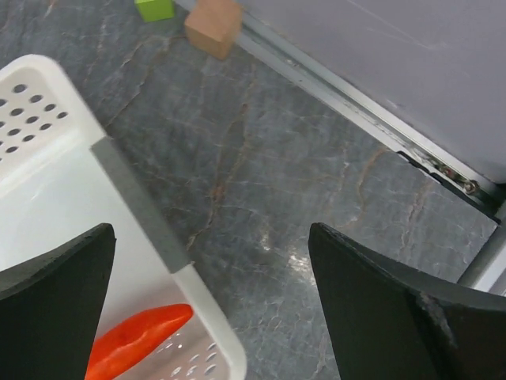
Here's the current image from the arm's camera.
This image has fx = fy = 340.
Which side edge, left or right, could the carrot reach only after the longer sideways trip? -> right
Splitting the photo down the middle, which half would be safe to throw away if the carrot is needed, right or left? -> right
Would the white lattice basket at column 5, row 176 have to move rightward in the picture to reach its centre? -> yes
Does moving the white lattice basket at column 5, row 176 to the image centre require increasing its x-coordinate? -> yes
